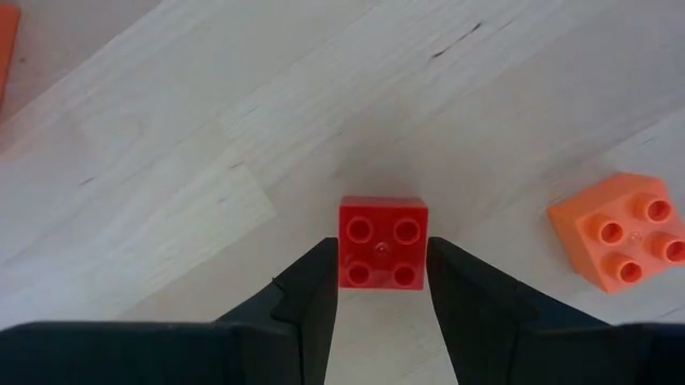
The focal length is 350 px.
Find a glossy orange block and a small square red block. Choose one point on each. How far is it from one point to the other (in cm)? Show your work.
Glossy orange block: at (618, 245), depth ≈ 12.4 cm
Small square red block: at (382, 243), depth ≈ 12.3 cm
Difference in the image plane ≈ 8.5 cm
Depth difference = 12.4 - 12.3 = 0.1 cm
Straight-line distance = √(difference in the image plane² + depth difference²) = √(8.5² + 0.1²) = 8.5 cm
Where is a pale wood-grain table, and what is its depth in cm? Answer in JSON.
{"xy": [162, 160], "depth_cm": 14.2}
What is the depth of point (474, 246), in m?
0.143
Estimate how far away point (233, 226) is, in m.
0.146
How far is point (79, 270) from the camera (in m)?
0.152
